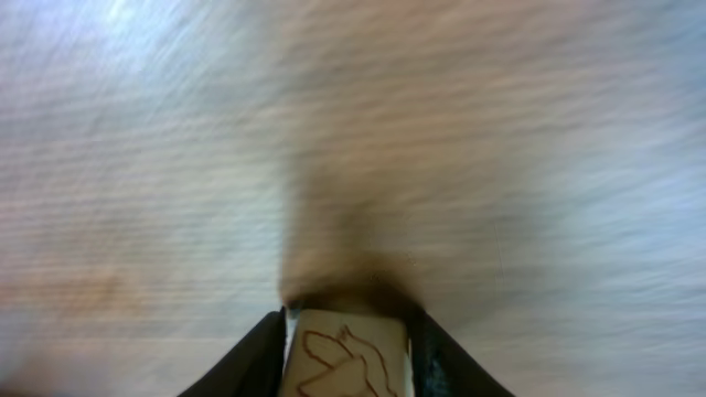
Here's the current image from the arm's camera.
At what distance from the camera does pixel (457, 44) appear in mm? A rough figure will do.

57

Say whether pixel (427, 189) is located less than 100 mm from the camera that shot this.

Yes.

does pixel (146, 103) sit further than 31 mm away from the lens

Yes.

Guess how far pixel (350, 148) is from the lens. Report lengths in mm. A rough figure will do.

69

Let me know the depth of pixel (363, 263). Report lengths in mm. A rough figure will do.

85

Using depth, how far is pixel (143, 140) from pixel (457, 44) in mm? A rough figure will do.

63

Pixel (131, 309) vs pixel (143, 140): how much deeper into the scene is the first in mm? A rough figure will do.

32

